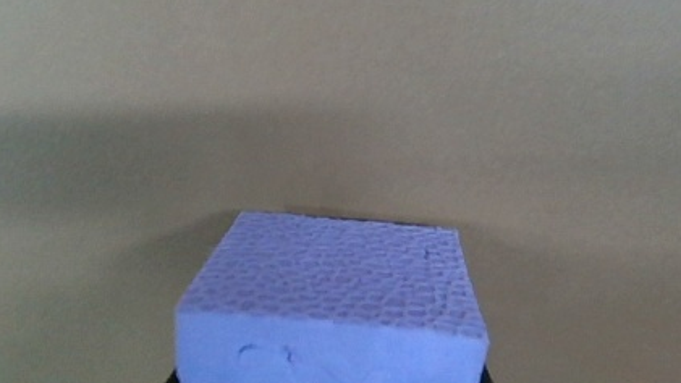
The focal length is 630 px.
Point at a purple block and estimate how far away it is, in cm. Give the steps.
Position in the image: (332, 340)
Edges: (177, 361), (484, 361)
Span in pixels = 484 - 177 = 307 px
Actual span: about 5.9 cm
Distance from the camera = focal length * actual span / span in pixels = 630 * 5.9 / 307 = 12.1 cm
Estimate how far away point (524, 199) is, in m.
0.18
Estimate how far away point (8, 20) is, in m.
0.18
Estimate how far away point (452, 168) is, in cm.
18.0
